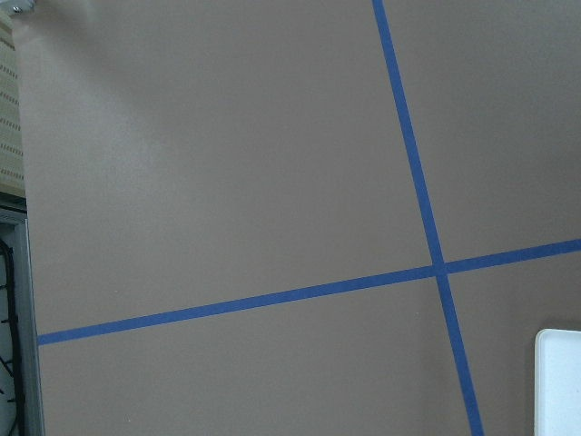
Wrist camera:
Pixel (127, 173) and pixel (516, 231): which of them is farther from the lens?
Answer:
pixel (127, 173)
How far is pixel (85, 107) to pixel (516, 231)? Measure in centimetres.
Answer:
44.5
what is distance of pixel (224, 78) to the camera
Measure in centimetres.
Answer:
43.3
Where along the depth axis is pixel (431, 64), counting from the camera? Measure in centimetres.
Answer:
40.3
